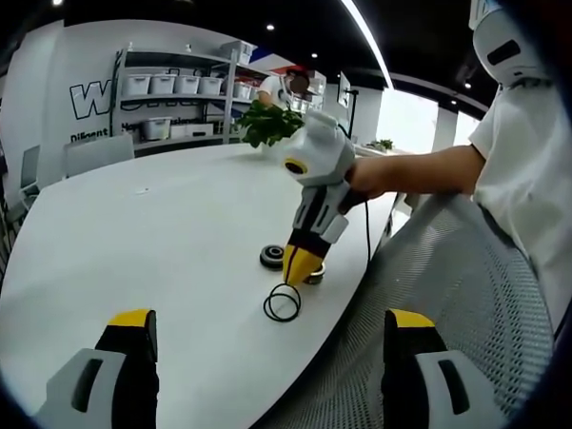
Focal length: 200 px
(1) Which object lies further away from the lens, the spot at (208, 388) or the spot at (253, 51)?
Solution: spot at (253, 51)
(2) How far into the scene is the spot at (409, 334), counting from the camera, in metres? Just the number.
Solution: 0.072
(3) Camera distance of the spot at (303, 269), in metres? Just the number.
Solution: 0.219
